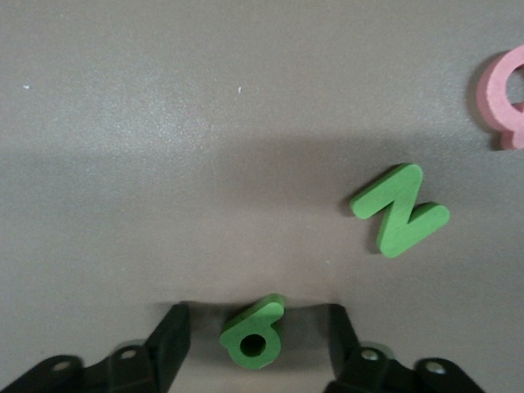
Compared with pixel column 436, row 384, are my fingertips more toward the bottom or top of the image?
The fingertips are nearer the top of the image than pixel column 436, row 384.

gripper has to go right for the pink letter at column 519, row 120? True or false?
True

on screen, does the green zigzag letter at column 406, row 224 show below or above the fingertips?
In the picture, the green zigzag letter at column 406, row 224 is above the fingertips.

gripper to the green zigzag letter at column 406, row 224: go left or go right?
I'd say right.

